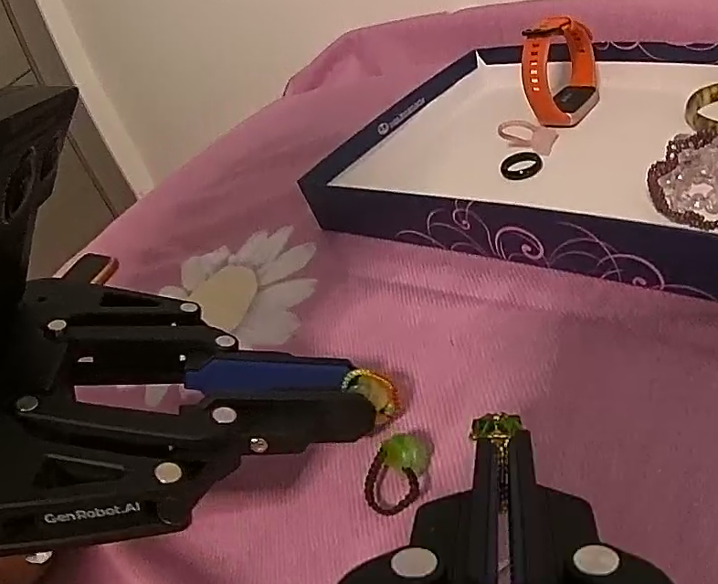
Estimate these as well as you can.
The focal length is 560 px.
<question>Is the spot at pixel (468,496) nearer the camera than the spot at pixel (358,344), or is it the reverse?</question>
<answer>The spot at pixel (468,496).</answer>
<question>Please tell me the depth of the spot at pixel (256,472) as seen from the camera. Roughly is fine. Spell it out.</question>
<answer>Twenty centimetres.</answer>
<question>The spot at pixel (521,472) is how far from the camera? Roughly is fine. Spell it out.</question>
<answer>Ten centimetres.</answer>
